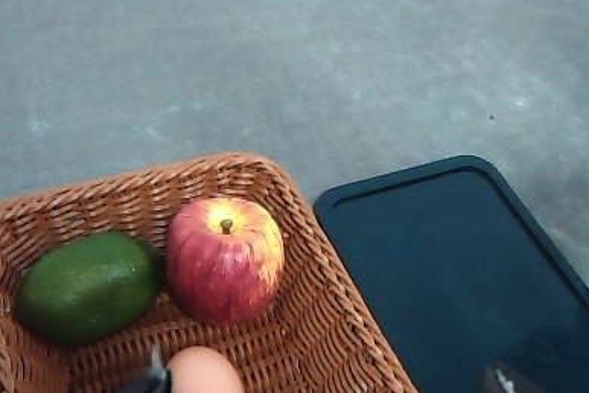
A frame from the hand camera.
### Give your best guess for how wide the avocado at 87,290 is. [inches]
2.2in.

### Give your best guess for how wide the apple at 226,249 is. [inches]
2.7in.

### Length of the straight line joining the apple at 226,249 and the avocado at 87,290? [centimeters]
7.8cm.

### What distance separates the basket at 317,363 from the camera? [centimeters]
41.6cm.

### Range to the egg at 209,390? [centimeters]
36.6cm.

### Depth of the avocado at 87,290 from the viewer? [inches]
15.0in.

